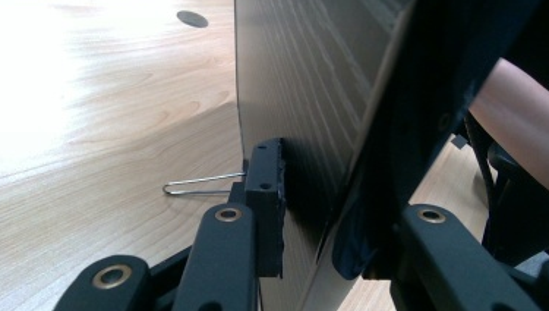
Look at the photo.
Question: Looking at this photo, is the point at <142, 43> or the point at <59, 112> farther from where the picture was taken?
A) the point at <142, 43> B) the point at <59, 112>
Answer: A)

Question: What is the distance between the camera and the point at <353, 255>?
A) 0.248m B) 0.078m C) 0.444m D) 0.139m
Answer: B)

Question: Which is closer to where the photo was taken from, the point at <79, 63> or the point at <21, 283>?
A) the point at <79, 63> B) the point at <21, 283>
Answer: B)

Question: quick check: the point at <311, 211> or the point at <126, 211> closer to cam?
A) the point at <126, 211> B) the point at <311, 211>
Answer: B)

